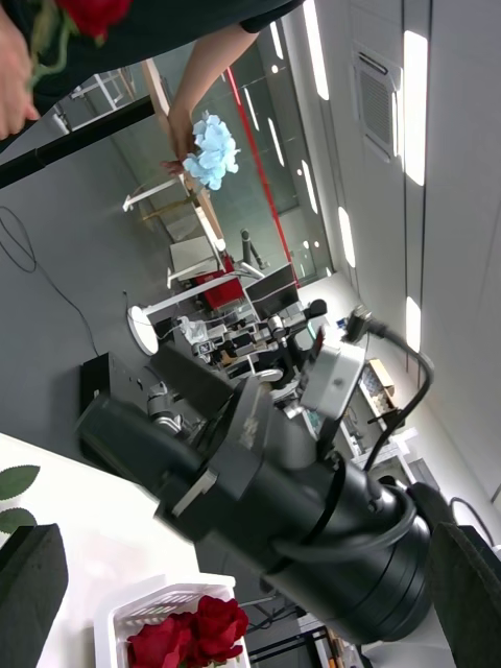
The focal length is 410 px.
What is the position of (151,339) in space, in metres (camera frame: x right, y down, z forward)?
(-0.858, 0.049, 3.653)

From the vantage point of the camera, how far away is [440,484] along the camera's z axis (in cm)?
561.3

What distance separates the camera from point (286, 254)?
256.31 inches

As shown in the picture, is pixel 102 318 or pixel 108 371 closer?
pixel 108 371

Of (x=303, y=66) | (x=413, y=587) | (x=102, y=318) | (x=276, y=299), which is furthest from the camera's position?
(x=303, y=66)

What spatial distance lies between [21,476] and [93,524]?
17.9 cm

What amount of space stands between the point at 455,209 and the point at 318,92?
2736mm

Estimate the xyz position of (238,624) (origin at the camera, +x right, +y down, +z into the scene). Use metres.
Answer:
(-0.014, 0.423, 0.589)

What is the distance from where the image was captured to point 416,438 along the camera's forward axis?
5947mm

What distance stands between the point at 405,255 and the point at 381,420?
2.425 m

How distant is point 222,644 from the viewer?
1.866 ft

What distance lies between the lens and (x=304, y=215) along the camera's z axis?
644.5 centimetres

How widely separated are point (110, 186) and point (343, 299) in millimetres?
3858

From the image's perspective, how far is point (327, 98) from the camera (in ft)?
16.717

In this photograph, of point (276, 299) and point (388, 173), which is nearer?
point (276, 299)

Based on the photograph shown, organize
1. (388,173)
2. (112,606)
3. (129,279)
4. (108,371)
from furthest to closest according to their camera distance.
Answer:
1. (388,173)
2. (129,279)
3. (108,371)
4. (112,606)

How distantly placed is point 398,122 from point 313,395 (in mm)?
4403

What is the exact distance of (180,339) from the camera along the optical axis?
400.6cm

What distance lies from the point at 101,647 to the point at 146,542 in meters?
0.251

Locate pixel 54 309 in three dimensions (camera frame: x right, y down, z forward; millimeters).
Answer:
(-1106, -142, 2331)

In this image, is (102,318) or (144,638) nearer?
(144,638)

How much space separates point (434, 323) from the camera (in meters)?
5.012

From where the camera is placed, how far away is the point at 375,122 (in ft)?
14.063
